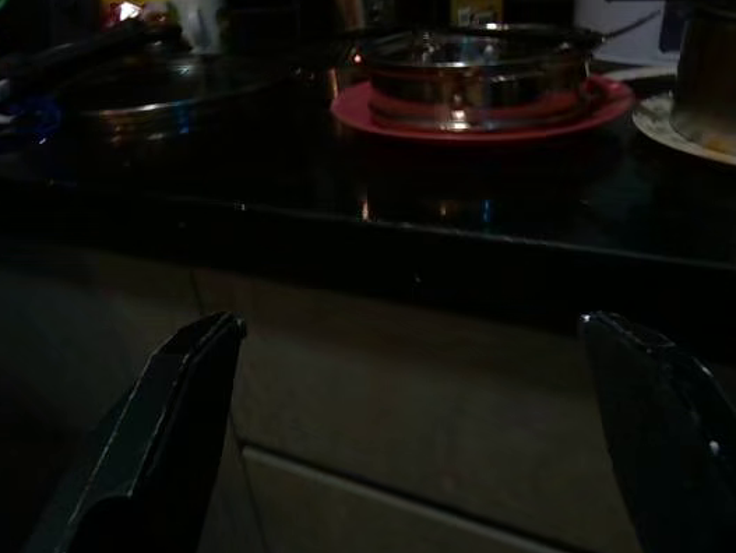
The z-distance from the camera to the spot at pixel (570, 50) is 32.0 cm.
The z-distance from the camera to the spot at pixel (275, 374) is 38.7 cm.
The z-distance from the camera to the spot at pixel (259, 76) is 55.3 cm.
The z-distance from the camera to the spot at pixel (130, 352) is 44.9 cm.
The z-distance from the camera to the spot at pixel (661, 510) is 7.8 cm.
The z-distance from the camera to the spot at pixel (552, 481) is 32.2 cm.
